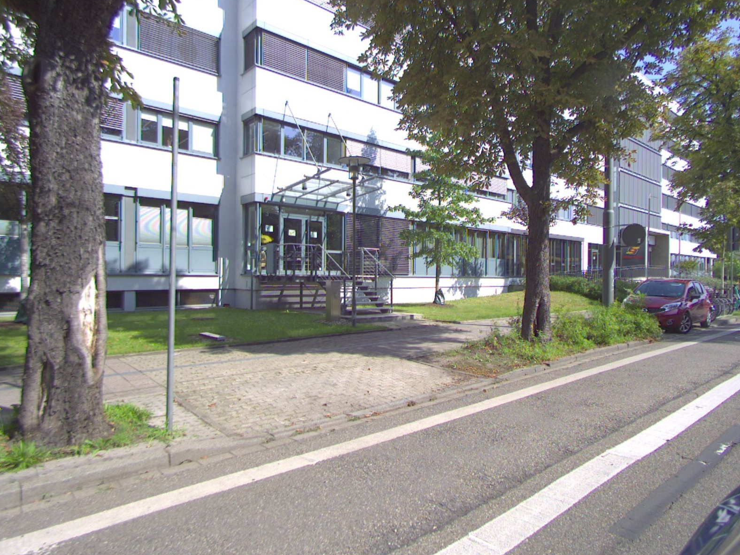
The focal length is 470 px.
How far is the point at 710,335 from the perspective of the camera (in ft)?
40.1

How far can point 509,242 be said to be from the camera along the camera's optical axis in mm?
27727

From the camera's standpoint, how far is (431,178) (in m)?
18.4

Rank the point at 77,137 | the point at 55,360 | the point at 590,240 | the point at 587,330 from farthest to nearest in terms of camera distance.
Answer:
the point at 590,240 → the point at 587,330 → the point at 55,360 → the point at 77,137

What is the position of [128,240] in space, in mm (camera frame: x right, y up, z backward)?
(-8194, 1222, -15623)

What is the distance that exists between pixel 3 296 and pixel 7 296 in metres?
0.21

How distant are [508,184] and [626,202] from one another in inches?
722

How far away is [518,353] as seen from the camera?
8.71 m

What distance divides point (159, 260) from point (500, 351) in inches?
494

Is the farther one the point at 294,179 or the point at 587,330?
the point at 294,179

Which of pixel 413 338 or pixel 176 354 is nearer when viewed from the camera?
pixel 176 354

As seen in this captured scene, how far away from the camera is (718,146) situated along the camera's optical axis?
2502cm

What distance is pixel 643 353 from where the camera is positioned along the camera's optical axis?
9.13 m

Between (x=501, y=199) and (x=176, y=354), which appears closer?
(x=176, y=354)

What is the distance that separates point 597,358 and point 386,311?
7927 mm

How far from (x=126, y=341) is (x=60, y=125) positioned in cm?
634

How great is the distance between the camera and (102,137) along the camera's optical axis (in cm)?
420

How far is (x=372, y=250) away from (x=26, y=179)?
12836 mm

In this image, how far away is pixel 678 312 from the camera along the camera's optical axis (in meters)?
13.2

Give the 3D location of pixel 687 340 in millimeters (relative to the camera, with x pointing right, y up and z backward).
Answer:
(7435, -1420, -11132)

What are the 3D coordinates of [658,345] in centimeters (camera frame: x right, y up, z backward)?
(636, -144, -1047)

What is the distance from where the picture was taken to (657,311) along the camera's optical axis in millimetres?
12831

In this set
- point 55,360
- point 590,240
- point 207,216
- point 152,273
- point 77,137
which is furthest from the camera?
point 590,240
